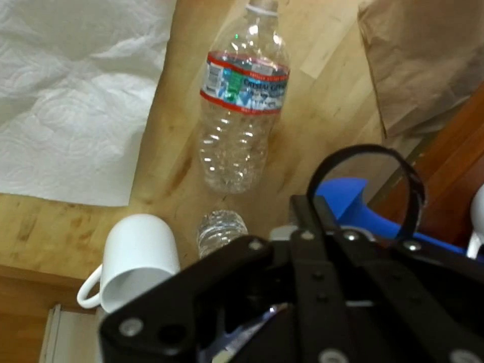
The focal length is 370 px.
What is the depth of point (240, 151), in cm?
38.1
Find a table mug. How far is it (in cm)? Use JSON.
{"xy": [140, 262], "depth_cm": 35.9}
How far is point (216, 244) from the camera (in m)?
0.41
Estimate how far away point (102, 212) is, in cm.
42.7
